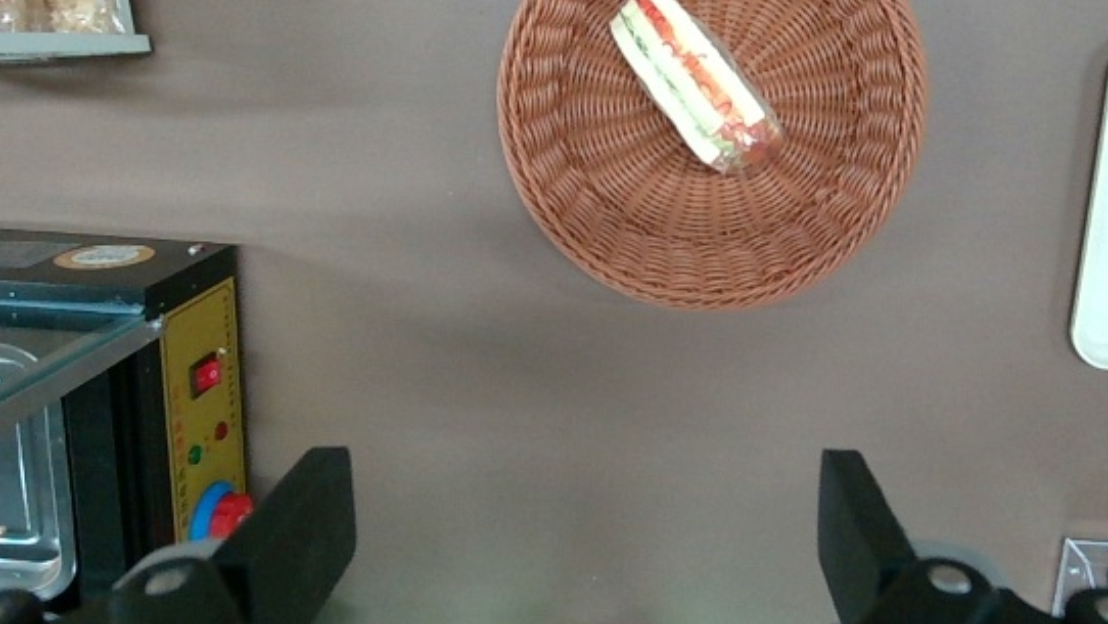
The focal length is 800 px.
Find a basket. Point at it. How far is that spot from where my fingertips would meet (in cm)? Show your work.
Where the fingertips would meet: pixel (592, 461), depth ≈ 16.3 cm
Basket: pixel (587, 185), depth ≈ 59.9 cm
Ahead = object depth - fingertip depth = 59.9 - 16.3 = 43.6 cm
Right of the fingertips ≈ -3.6 cm
Down from the fingertips ≈ -6.9 cm
Distance = sqrt(ahead^2 + right^2 + down^2) = sqrt(43.6^2 + (-3.6)^2 + (-6.9)^2) = 44.3 cm
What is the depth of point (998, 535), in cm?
67.3
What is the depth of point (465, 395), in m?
0.653
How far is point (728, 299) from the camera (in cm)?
57.3
